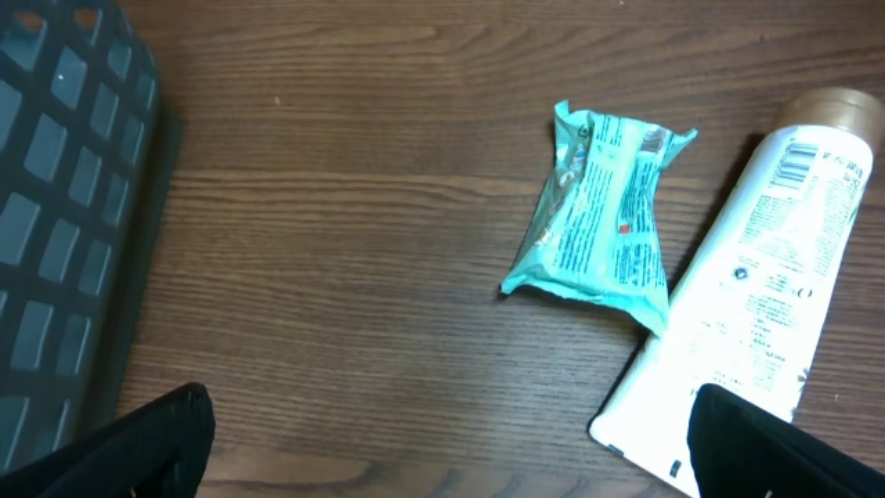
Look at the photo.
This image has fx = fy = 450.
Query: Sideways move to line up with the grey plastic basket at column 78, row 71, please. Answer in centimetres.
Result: left: 16.2 cm
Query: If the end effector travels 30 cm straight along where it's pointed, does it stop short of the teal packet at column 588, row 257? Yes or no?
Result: no
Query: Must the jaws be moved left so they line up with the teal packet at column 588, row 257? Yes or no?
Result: no
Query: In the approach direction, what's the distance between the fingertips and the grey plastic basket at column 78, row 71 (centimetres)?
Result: 14.0 cm
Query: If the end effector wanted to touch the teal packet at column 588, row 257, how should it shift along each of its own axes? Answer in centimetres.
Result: right: 7.0 cm, down: 2.7 cm and forward: 12.4 cm
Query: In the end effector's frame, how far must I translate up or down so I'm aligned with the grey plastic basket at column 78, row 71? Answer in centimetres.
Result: up: 5.7 cm
